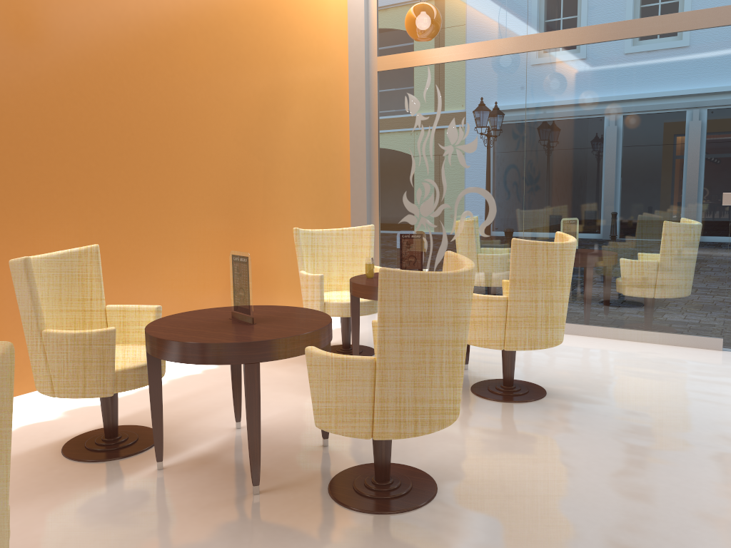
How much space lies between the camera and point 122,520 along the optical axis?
2.52m

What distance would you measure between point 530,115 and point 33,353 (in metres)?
4.41

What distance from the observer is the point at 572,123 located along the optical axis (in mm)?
5454

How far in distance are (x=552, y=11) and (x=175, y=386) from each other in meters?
4.34

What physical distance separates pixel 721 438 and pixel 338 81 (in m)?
4.66

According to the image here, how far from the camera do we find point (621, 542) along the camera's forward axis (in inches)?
91.3

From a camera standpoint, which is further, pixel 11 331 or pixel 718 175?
pixel 718 175

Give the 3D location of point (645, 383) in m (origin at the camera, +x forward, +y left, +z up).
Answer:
(4.21, -1.86, -0.73)

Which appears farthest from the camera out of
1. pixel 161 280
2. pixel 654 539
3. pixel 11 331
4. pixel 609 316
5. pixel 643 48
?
pixel 609 316

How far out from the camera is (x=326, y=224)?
20.8ft

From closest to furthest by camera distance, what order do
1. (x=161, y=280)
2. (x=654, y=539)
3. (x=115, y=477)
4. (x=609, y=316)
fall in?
(x=654, y=539) → (x=115, y=477) → (x=161, y=280) → (x=609, y=316)

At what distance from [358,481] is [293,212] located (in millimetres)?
3482

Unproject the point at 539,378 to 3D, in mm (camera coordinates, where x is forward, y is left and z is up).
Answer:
(4356, -1196, -720)

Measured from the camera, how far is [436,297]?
2328 mm

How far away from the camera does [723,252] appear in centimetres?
495

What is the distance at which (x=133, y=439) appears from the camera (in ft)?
10.8

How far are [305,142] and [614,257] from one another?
2.96 meters

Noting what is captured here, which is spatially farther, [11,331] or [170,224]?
[170,224]

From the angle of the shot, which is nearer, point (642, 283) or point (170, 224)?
point (170, 224)

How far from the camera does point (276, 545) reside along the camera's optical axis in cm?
233

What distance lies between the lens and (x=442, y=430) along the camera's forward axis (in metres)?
3.43

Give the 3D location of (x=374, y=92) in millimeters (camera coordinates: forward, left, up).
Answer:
(6454, -91, 1852)

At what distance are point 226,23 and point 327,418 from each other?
3748 mm
